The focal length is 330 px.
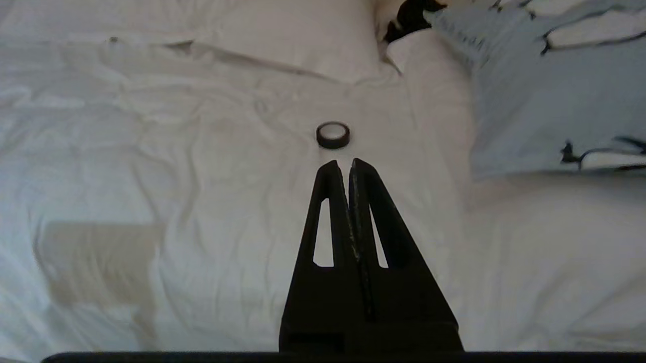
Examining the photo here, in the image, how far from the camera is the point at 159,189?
412 mm

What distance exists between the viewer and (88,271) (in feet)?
1.170

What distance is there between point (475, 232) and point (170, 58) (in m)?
0.789

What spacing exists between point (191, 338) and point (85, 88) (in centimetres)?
55.3

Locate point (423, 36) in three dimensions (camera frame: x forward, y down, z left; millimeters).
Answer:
(769, -351, -236)

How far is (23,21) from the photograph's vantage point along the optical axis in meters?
0.860

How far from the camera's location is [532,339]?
0.276 metres

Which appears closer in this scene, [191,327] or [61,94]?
[191,327]

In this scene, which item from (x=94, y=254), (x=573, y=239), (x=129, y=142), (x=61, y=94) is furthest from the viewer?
(x=61, y=94)

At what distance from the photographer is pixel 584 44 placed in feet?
0.992

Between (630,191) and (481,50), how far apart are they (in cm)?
24.7

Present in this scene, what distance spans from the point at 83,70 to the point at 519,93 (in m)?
0.830

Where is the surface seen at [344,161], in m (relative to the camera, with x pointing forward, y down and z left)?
(0.495, -0.035, -0.032)

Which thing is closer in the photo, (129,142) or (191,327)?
(191,327)

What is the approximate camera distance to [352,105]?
65.5 centimetres

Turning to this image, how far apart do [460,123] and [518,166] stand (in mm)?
183

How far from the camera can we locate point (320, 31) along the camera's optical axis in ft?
2.460

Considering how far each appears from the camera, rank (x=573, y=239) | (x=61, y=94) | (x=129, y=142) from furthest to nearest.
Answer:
(x=61, y=94) → (x=129, y=142) → (x=573, y=239)

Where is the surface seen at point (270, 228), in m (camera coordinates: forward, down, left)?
(0.373, 0.050, 0.061)

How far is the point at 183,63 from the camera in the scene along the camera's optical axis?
766mm

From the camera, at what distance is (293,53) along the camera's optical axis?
757mm

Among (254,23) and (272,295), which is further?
(254,23)

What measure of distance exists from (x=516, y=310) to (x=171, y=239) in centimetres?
35.1
